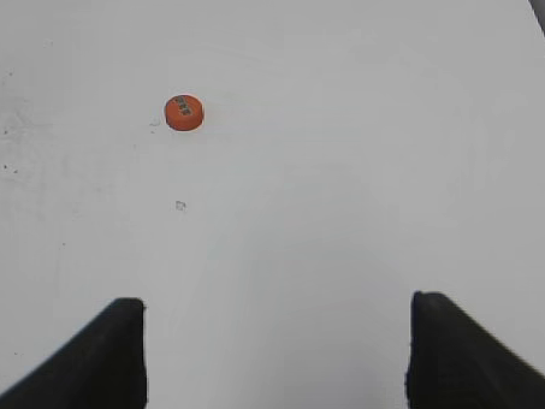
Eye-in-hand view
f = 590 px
Q1. How wide is the orange cap, so I know how far to open the claw? No need to be exact.
A1. Around 3 centimeters, I'd say.

Q2. depth from camera for the orange cap
No need to be exact.
A2. Roughly 45 centimeters from the viewpoint.

